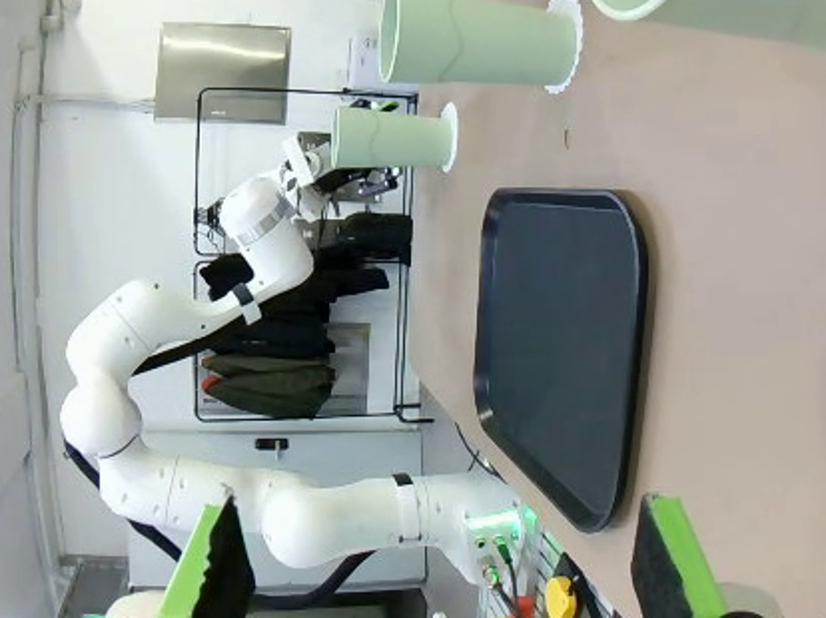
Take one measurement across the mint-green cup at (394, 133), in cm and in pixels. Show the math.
Real size ≈ 7.2 cm
Edges: (394, 112), (394, 166)
Apparent size = 166 - 112 = 54 px
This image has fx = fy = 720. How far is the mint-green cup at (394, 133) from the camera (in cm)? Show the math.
Distance = focal length * real size / apparent size = 720 * 7.2 / 54 = 96.0 cm
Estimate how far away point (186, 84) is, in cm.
398.8
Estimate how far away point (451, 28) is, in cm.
54.7
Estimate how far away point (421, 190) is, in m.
1.117
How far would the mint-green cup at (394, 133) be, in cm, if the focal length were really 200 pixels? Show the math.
Distance = focal length * real size / apparent size = 200 * 7.2 / 54 = 26.7 cm
